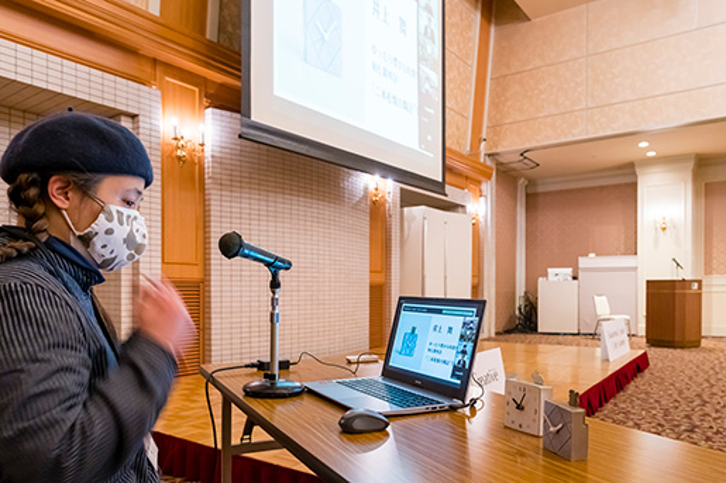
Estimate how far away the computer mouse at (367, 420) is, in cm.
87.6
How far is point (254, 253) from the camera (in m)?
1.20
